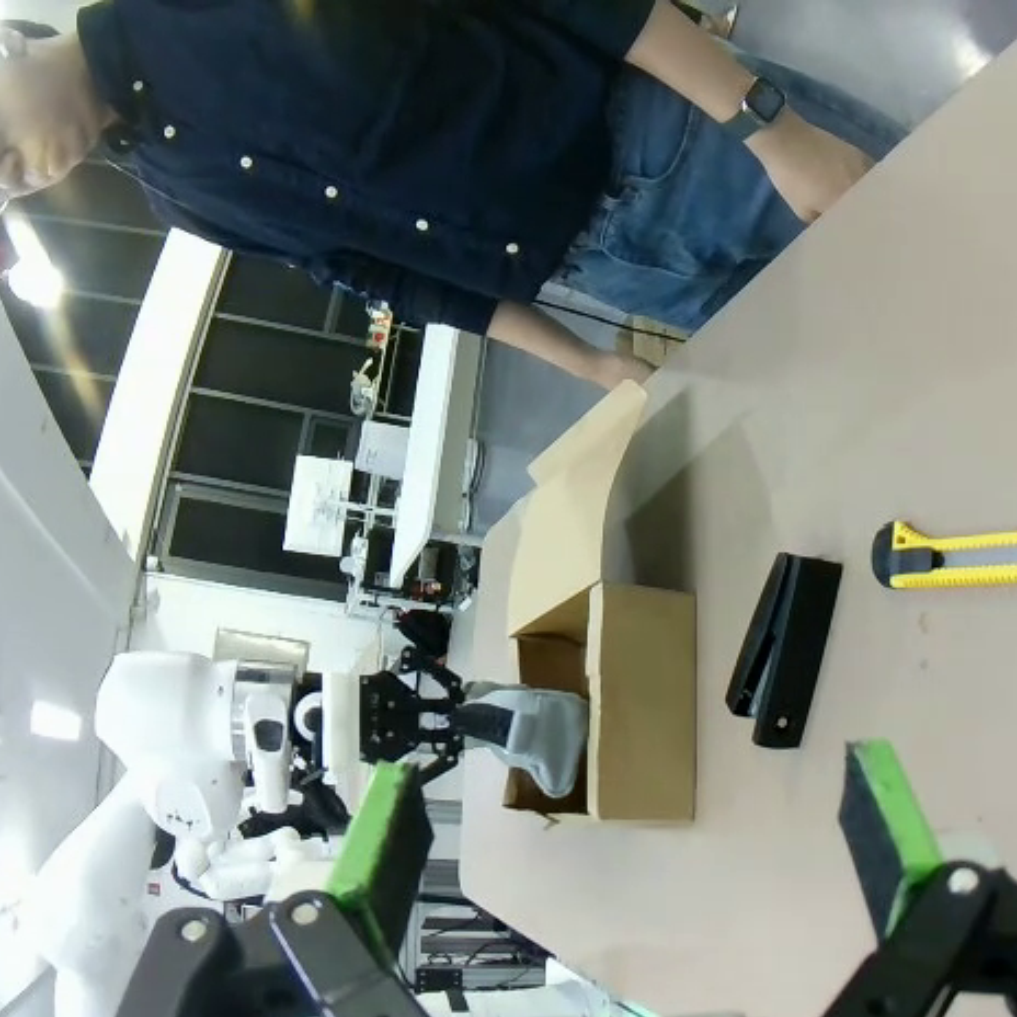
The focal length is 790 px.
Input: quick one: does the watch move right or left to get to the box located at (603, 641)?
Output: Left
Input: Moving the box located at (603, 641) horizontally to reach the black stapler: right or left?
Output: Right
Input: Quick check: is the black stapler narrow enough for fingers that open to 3.8 inches? (yes/no)
Output: Yes
Input: Picture-wise, does getting the box located at (603, 641) to the watch require moving it down or up?
Output: Up
Input: In image coordinates, must the watch move up or down to reach the black stapler?
Output: Down
